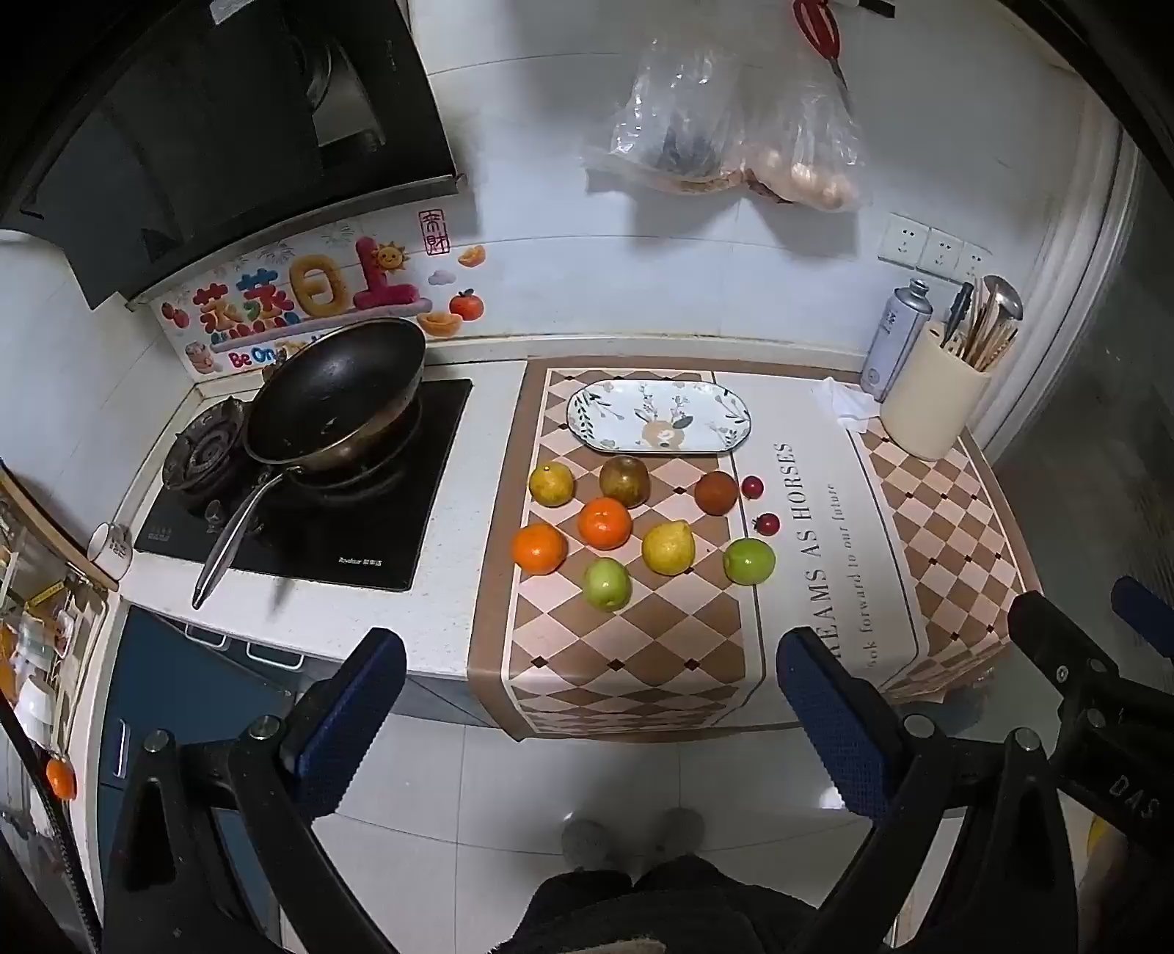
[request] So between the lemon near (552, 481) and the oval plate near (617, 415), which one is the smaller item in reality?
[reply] The lemon.
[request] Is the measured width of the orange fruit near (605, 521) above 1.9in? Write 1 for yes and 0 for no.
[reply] 1
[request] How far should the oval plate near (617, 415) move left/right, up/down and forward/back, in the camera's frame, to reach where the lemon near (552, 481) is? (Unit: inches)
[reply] Left 3.5in, then down 4.1in, then back 4.6in.
